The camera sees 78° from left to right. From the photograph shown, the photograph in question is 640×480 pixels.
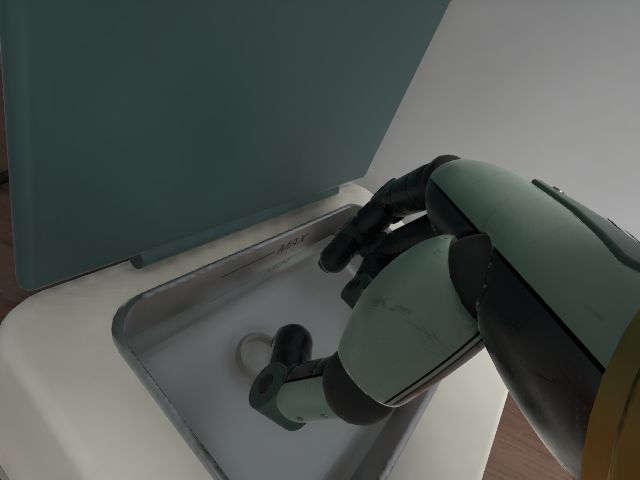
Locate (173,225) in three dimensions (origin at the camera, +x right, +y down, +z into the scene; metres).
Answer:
(-0.047, -0.005, 0.127)

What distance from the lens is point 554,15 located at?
223 mm

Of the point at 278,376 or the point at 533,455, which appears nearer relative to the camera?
the point at 278,376

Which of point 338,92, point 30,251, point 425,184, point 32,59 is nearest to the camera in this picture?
point 32,59

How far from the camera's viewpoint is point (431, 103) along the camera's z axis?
26.3 cm

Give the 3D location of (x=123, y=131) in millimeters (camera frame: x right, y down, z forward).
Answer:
(-46, -25, 92)

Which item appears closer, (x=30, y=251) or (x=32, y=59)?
(x=32, y=59)

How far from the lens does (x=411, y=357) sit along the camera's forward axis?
0.258 ft

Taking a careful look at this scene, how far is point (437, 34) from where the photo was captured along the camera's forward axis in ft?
0.79

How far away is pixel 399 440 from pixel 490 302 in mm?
87

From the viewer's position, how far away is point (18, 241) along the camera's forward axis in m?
0.09

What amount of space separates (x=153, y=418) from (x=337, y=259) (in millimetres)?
81

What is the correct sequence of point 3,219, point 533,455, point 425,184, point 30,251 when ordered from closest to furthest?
point 30,251 < point 425,184 < point 3,219 < point 533,455

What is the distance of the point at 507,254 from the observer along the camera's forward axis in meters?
0.07

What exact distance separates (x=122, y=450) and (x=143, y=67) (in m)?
0.09

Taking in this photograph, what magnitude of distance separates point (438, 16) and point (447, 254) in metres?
0.16

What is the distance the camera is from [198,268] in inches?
5.51

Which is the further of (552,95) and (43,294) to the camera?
(552,95)

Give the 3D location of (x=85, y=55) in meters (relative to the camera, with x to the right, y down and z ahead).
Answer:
(-0.045, -0.035, 0.076)

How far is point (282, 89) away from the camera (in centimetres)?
12.9

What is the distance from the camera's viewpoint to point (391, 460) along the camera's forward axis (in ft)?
0.41

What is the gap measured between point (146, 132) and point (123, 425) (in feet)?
0.24
